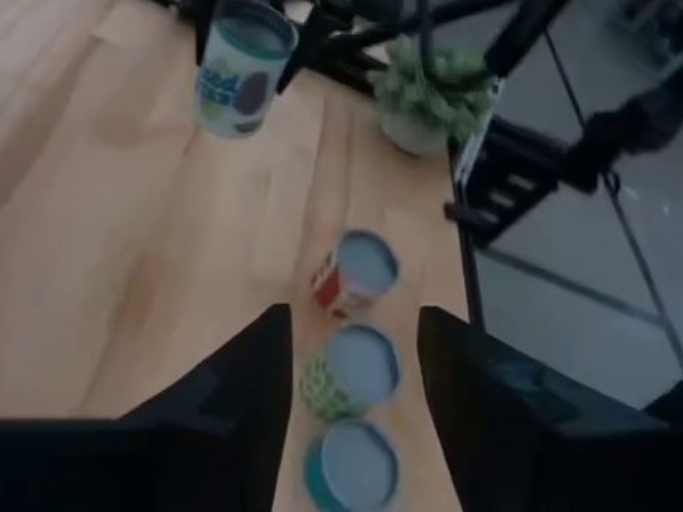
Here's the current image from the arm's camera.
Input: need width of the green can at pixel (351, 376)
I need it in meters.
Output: About 0.06 meters
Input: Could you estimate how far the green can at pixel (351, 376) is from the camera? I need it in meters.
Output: About 0.36 meters
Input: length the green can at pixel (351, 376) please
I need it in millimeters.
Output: About 83 millimeters
